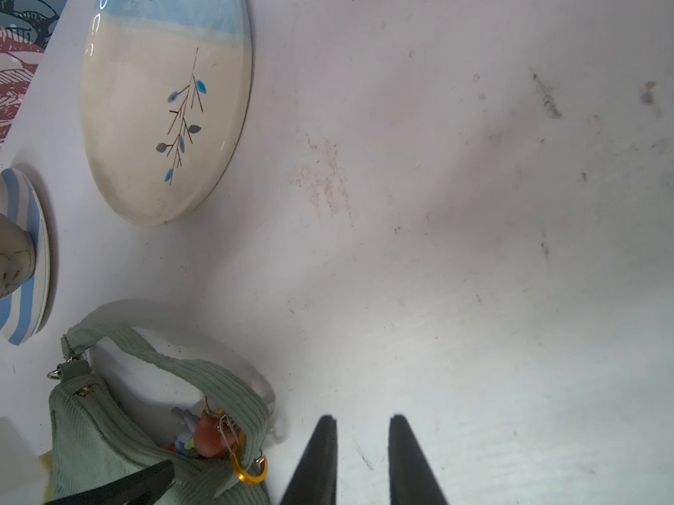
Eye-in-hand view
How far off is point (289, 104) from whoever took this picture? 0.199 m.
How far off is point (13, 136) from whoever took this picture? 0.438 m.
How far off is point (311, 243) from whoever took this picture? 0.194 m.
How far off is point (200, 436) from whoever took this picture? 0.215 m.
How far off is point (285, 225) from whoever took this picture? 0.204 m.
